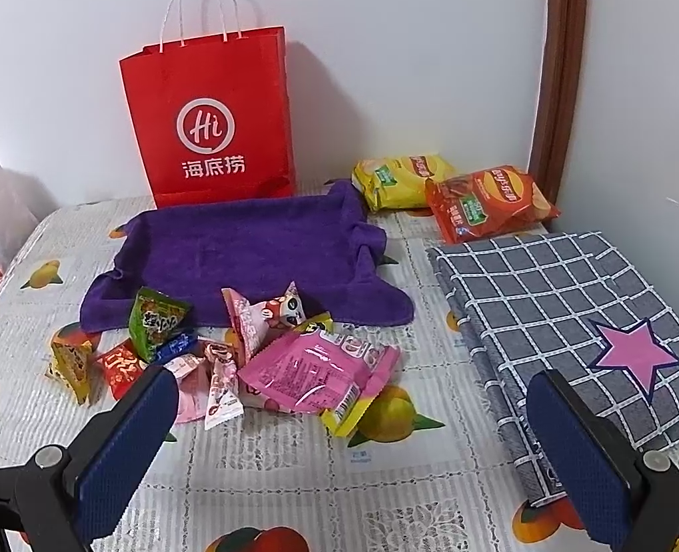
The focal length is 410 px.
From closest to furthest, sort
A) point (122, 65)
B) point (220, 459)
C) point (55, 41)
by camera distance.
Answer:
point (220, 459), point (122, 65), point (55, 41)

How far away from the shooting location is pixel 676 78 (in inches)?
14.05

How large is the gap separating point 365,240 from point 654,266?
438 millimetres

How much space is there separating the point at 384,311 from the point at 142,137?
1.371 feet

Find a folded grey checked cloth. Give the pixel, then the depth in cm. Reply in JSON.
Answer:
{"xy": [572, 319], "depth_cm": 40.0}

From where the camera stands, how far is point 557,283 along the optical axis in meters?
0.448

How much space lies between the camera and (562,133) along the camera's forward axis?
2.108 ft

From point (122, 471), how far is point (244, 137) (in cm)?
52.6

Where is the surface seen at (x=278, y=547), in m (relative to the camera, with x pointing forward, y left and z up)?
(0.263, 0.048, -0.209)

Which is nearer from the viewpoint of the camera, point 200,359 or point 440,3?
point 200,359

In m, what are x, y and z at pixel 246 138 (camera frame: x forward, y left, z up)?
(0.540, 0.131, 0.191)

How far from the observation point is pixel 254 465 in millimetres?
317

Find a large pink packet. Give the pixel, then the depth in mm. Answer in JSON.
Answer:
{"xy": [312, 374], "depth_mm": 356}

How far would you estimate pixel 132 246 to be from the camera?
0.522 m

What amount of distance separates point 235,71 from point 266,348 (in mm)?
354

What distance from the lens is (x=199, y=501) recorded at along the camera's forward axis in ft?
0.953

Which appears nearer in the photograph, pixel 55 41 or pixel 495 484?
pixel 495 484

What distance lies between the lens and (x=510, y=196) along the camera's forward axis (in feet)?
1.816

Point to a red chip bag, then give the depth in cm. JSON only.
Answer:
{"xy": [488, 199], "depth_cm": 55.0}

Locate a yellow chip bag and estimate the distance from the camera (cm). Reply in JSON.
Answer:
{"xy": [398, 179], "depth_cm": 60.5}

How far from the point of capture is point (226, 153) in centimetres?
55.1
